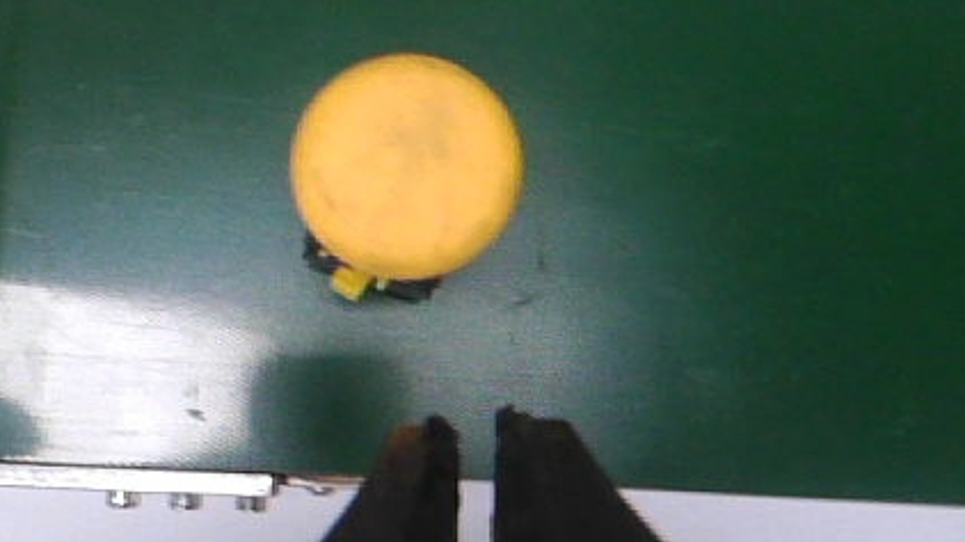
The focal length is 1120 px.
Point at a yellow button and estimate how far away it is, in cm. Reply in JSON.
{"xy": [408, 152], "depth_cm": 18.5}
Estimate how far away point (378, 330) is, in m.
0.259
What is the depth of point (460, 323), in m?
0.262
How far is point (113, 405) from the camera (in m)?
0.249
